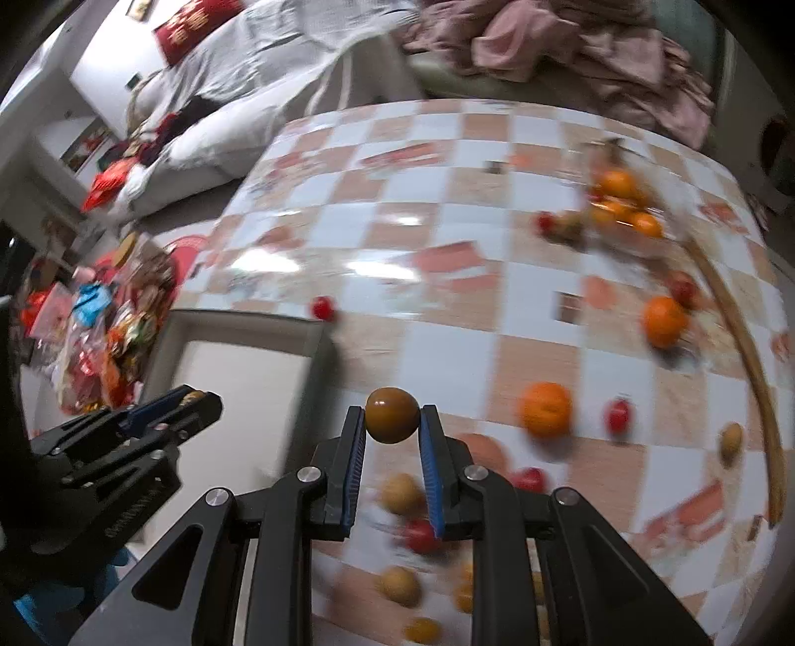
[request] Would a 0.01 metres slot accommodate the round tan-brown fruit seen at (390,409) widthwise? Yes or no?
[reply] No
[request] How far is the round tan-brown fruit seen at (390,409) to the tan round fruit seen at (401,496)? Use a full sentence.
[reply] Going straight from the round tan-brown fruit seen at (390,409) to the tan round fruit seen at (401,496) covers 0.092 metres.
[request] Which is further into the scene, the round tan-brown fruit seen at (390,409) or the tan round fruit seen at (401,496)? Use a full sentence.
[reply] Of the round tan-brown fruit seen at (390,409) and the tan round fruit seen at (401,496), the one sitting further away is the tan round fruit.
